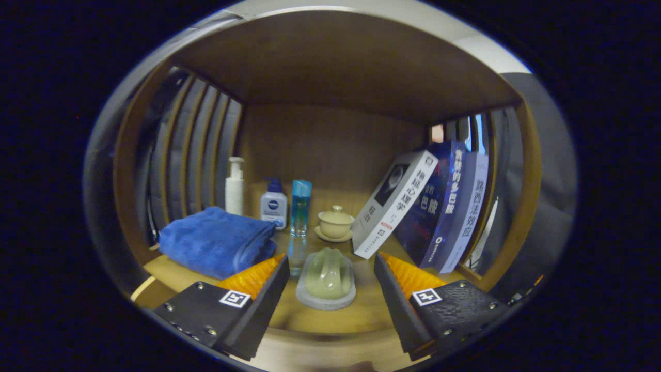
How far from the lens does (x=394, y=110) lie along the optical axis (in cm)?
36.5

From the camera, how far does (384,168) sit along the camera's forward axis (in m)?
0.44

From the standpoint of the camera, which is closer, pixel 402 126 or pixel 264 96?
pixel 264 96

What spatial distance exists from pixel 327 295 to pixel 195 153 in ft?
1.14

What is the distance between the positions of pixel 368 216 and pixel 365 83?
309mm

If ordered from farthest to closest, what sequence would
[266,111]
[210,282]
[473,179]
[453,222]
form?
[266,111] > [453,222] > [473,179] > [210,282]

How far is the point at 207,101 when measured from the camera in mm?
214

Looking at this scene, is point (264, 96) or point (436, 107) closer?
point (436, 107)

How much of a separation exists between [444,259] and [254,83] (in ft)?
1.78

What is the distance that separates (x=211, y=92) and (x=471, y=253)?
629 mm

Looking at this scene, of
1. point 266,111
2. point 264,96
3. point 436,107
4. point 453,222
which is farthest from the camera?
point 266,111

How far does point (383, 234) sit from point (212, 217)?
0.32 m

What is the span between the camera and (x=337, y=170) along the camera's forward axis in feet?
1.43

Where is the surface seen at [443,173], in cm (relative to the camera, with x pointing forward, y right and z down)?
(24.8, 18.9, -3.8)

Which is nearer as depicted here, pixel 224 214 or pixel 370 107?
pixel 224 214

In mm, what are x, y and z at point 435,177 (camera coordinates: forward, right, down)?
(271, 187, -33)

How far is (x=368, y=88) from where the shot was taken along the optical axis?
268 millimetres

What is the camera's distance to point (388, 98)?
11.75 inches

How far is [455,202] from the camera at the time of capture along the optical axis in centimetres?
23.4

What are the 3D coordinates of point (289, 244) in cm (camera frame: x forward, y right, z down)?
(32.7, -9.3, 12.3)

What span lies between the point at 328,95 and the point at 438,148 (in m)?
0.27

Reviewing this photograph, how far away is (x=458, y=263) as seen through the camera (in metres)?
0.23

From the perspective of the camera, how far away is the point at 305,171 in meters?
0.43
